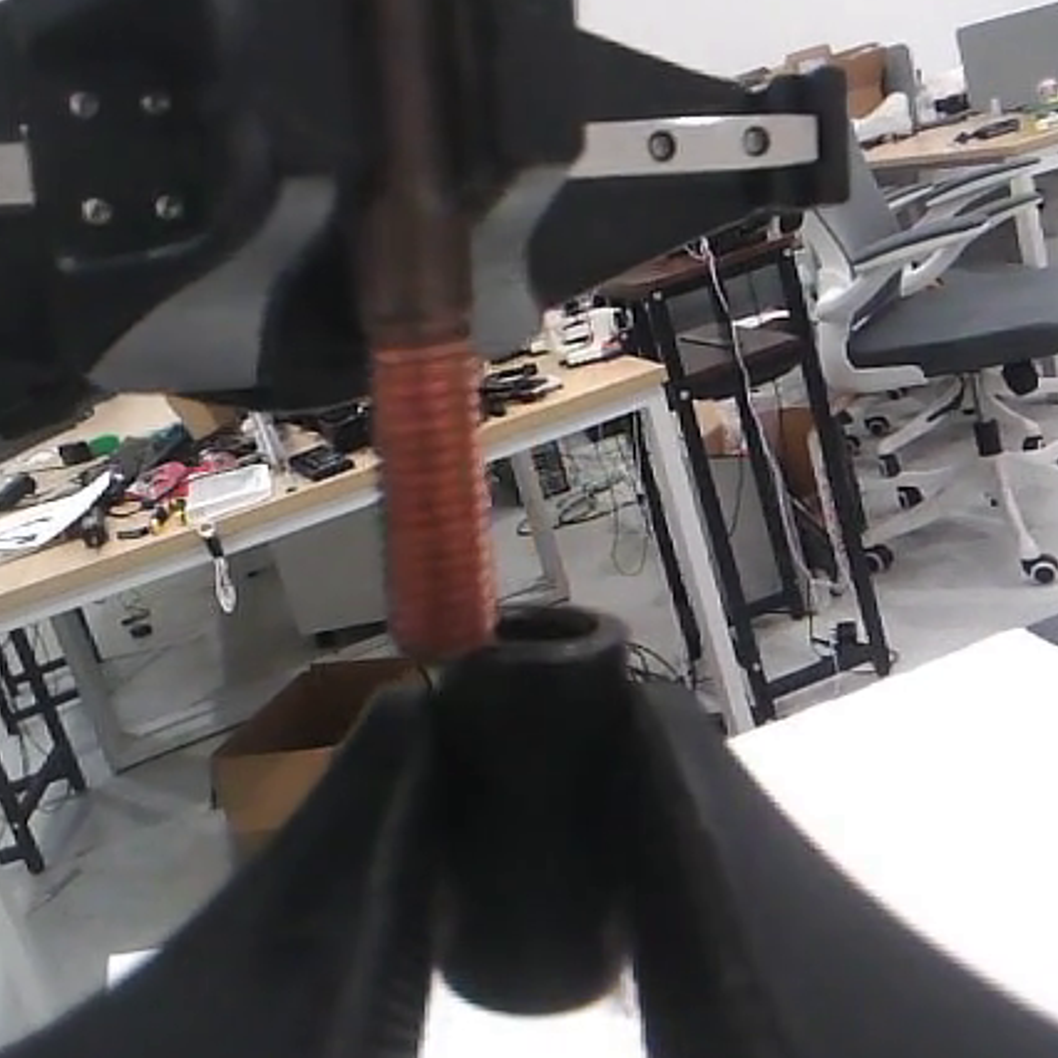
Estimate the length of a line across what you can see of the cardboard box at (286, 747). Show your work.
True size ≈ 37.7 cm
Edge pixels: (225, 815), (365, 661)
Apparent size = sqrt((365 - 225)^2 + (815 - 661)^2) = 208 px
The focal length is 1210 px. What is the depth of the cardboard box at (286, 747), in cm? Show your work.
Distance = focal length * true size / apparent size = 1210 * 37.7 / 208 = 219.3 cm
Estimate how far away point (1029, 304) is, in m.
2.518
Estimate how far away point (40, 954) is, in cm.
219.4
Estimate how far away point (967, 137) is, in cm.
363.4
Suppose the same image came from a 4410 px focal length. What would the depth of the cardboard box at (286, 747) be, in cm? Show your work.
Distance = focal length * true size / apparent size = 4410 * 37.7 / 208 = 799.3 cm
